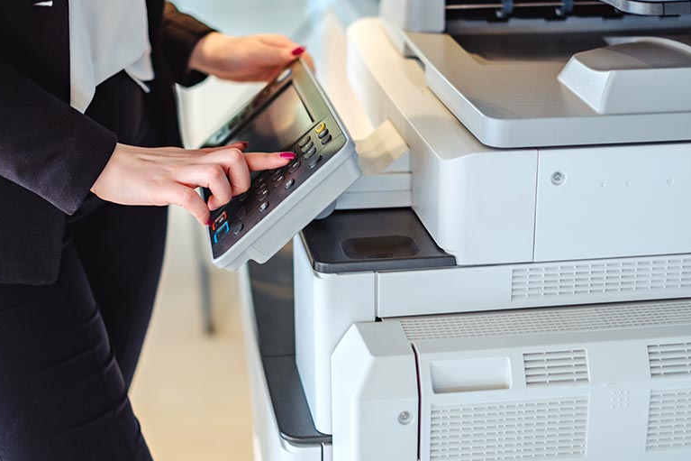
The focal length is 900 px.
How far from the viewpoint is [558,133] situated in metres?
0.75

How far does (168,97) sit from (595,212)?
576 mm

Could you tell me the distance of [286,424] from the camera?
86cm

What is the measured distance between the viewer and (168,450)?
5.73 feet

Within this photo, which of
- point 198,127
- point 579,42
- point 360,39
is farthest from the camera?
point 198,127

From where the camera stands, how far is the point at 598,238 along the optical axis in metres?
0.80

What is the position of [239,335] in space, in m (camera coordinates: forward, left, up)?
(2.16, 0.26, -0.25)

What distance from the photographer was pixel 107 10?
917 millimetres

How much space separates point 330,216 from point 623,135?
28 centimetres

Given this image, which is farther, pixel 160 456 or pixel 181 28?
pixel 160 456

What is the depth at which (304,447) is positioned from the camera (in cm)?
84

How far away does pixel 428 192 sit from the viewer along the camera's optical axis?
32.4 inches

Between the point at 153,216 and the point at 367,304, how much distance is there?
1.33 ft

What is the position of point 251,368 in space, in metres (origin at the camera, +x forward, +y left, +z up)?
(1.19, 0.12, -0.18)

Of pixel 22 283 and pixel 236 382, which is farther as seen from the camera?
pixel 236 382

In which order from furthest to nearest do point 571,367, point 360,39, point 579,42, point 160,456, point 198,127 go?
point 198,127 > point 160,456 > point 360,39 > point 579,42 > point 571,367

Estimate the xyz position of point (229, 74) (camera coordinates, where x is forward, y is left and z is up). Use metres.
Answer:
(1.19, 0.15, 0.21)

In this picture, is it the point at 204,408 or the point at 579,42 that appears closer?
the point at 579,42

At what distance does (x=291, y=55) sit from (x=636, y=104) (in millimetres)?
487

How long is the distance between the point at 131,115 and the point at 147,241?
0.17 metres

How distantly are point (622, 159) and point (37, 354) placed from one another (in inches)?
22.1

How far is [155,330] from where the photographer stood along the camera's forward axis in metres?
2.19

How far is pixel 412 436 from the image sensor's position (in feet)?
2.48
